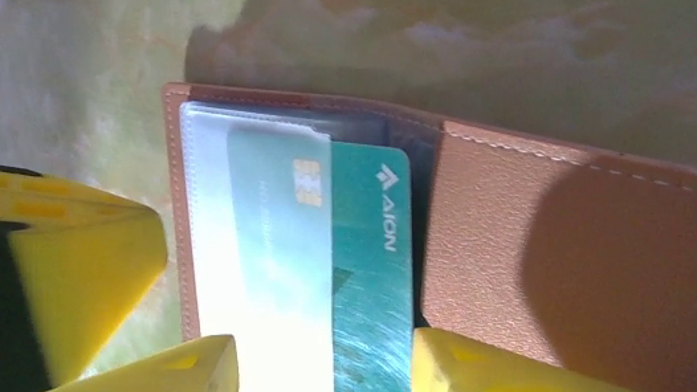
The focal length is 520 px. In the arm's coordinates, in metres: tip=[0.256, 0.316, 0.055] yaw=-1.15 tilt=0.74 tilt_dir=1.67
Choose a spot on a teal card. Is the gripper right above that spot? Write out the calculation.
Teal card: pixel (371, 298)
Spot straight below the gripper: (400, 301)
Offset right in the picture ~ -0.008 m
Offset up in the picture ~ -0.002 m
Picture right, in the arm's axes = (cos(yaw), sin(yaw)) = (cos(-1.15), sin(-1.15)) = (0.408, -0.913)
Picture up, in the arm's axes = (-sin(yaw), cos(yaw)) = (0.913, 0.408)
Move = offset right * picture right + offset up * picture up = -0.008 * (0.408, -0.913) + (-0.002) * (0.913, 0.408) = (-0.005, 0.006) m
New position = tip + move = (0.256, 0.316) + (-0.005, 0.006) = (0.251, 0.322) m
Distance to move = sqrt((-0.005)**2 + 0.006**2) = 0.008 m
Lined up (within 0.02 m)? 0.008 < 0.02, so yes
